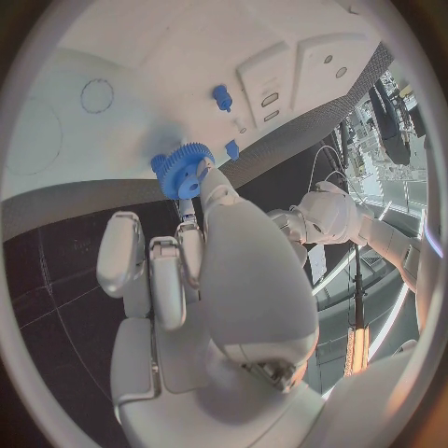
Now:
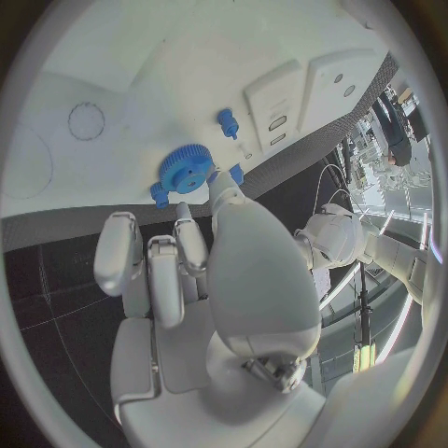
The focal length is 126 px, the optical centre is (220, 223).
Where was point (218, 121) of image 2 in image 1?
[214, 97]
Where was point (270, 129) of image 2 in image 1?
[263, 105]
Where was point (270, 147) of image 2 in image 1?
[264, 123]
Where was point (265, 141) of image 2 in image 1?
[259, 117]
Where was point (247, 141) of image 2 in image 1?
[241, 116]
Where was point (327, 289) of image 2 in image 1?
[322, 273]
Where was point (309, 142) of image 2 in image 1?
[304, 122]
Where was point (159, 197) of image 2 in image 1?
[159, 169]
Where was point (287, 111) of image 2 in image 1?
[278, 88]
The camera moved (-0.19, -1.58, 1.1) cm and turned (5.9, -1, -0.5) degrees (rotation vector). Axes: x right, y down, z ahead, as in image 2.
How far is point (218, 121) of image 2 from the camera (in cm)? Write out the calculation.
Match in image 1: (214, 97)
Lens distortion: too large to triangulate
Depth ≈ 9.7 cm
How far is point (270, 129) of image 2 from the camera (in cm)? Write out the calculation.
Match in image 1: (263, 105)
Lens distortion: too large to triangulate
Depth ≈ 12.6 cm
